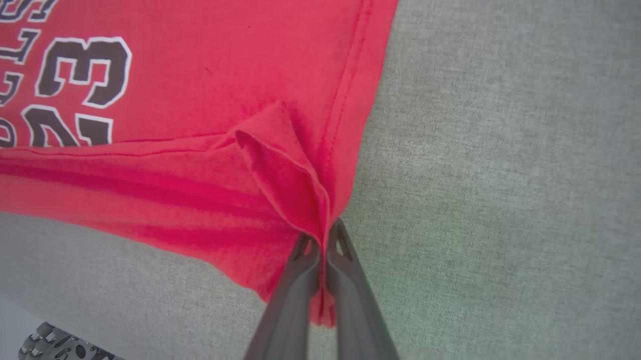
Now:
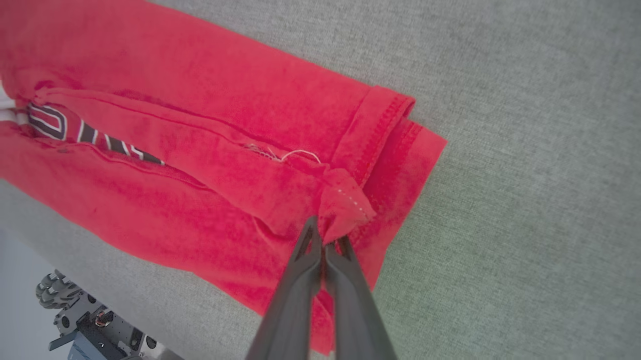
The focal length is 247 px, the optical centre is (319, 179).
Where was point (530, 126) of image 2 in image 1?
[471, 41]
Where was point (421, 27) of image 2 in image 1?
out of view
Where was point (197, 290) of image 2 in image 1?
[177, 290]
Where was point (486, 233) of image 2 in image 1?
[456, 151]
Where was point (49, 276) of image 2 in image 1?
[31, 336]
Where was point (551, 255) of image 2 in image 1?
[526, 159]
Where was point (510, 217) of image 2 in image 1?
[475, 130]
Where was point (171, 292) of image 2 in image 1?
[150, 300]
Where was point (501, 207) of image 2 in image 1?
[464, 122]
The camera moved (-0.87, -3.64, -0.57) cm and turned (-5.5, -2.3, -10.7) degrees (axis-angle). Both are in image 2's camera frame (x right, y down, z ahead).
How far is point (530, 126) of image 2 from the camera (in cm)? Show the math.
Same point in image 1: (471, 41)
Lens distortion: too large to triangulate
Depth by eye ≈ 10.9 cm
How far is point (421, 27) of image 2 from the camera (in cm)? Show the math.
Same point in image 1: out of view, so can't triangulate
Depth by eye ≈ 11.7 cm
